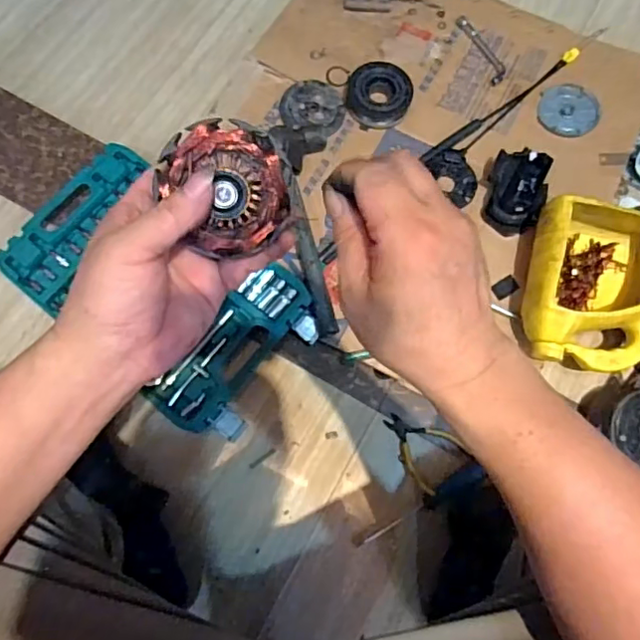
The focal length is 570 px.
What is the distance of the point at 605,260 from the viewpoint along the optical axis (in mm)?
818

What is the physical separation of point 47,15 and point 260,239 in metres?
0.951

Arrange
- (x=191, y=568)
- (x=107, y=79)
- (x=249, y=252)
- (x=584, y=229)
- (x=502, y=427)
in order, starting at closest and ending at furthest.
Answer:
(x=502, y=427) → (x=249, y=252) → (x=191, y=568) → (x=584, y=229) → (x=107, y=79)

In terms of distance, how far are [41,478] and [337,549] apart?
0.517 metres

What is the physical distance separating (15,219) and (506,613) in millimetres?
833

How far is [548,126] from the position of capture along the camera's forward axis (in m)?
0.915

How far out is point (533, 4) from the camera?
1007 mm

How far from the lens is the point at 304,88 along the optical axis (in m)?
0.921

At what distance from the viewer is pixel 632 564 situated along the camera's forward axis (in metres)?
0.261

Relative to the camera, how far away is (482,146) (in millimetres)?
896

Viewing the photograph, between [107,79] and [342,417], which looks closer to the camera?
[342,417]

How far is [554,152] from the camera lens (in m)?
0.902

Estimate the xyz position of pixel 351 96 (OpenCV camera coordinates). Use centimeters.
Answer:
(5.2, -36.5, 90.8)

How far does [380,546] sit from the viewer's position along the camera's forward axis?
75.2cm

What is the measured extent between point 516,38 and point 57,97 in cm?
79.1

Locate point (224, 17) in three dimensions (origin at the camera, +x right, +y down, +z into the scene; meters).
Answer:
(-0.170, -0.540, 0.996)

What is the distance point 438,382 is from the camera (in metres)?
0.278

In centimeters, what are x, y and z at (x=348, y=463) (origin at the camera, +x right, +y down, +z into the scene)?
(4.0, 19.3, 78.0)

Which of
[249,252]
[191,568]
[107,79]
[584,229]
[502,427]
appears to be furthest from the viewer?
[107,79]

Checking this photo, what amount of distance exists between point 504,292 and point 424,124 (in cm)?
31.0

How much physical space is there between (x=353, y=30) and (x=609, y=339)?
0.672 m

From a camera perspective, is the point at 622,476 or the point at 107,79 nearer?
the point at 622,476

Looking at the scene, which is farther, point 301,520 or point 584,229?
point 584,229
